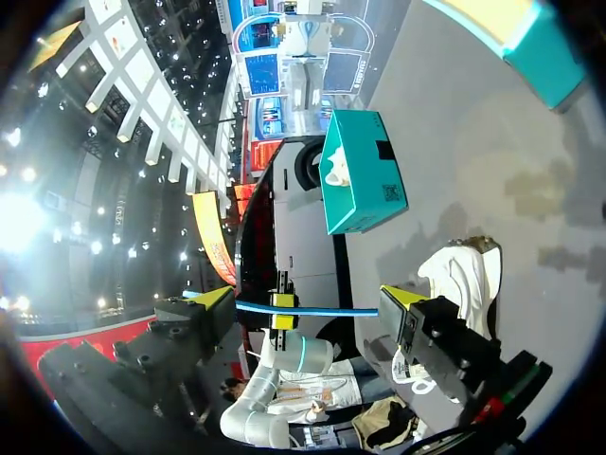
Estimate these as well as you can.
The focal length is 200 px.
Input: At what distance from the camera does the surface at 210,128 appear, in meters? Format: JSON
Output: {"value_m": 6.443}
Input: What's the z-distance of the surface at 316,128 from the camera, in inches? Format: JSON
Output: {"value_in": 225.1}
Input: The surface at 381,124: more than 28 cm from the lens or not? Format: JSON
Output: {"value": true}
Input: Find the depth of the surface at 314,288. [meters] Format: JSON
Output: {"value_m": 2.586}
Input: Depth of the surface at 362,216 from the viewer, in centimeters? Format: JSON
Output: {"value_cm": 50.3}
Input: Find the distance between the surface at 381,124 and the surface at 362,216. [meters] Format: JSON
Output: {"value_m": 0.269}
